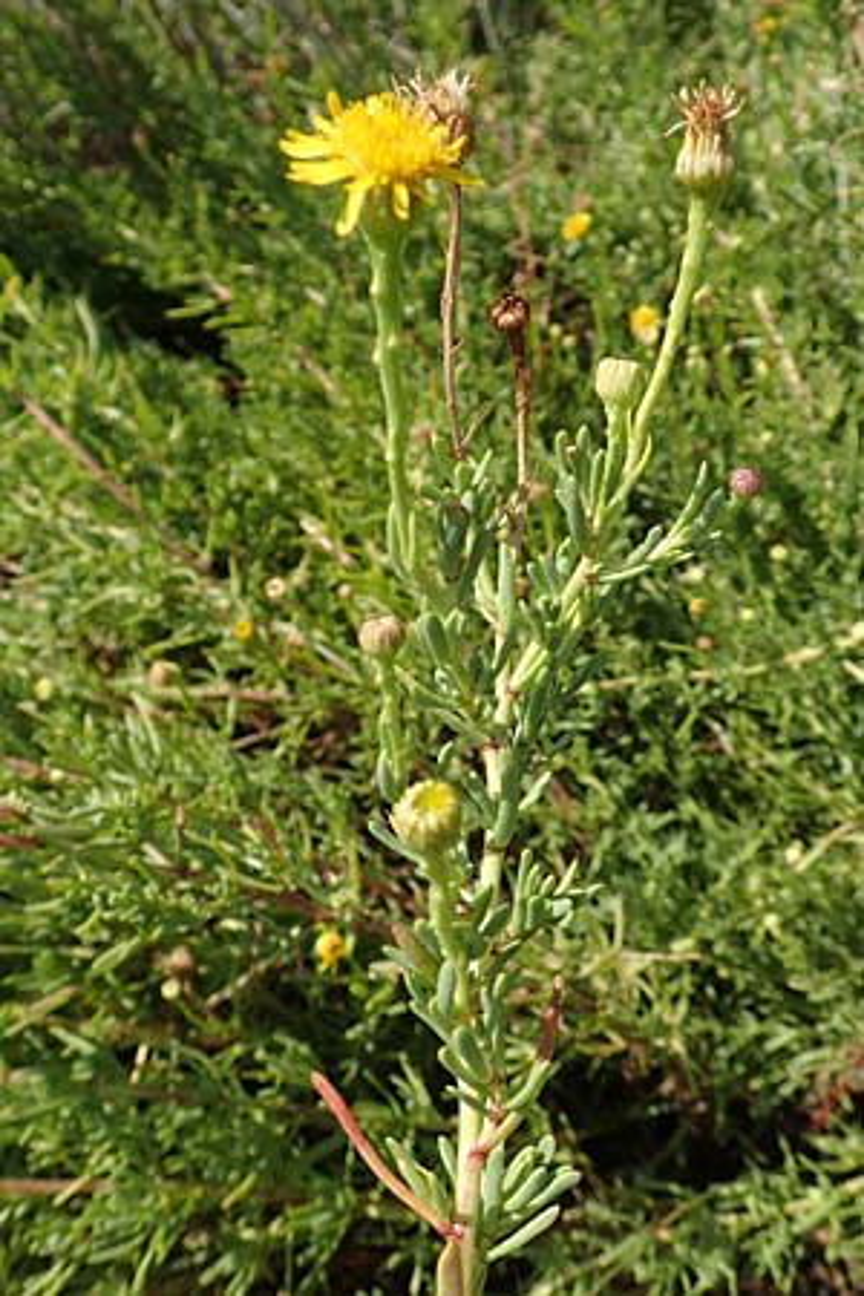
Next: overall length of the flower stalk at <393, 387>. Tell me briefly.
About 0.043 metres.
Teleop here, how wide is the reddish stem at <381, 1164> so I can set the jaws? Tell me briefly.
It's about 0.002 metres across.
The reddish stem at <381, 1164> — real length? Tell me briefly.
I make the reddish stem at <381, 1164> about 0.029 metres.
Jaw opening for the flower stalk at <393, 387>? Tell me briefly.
Just about 0.003 metres.
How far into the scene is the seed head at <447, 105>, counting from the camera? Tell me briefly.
That's 0.305 metres.
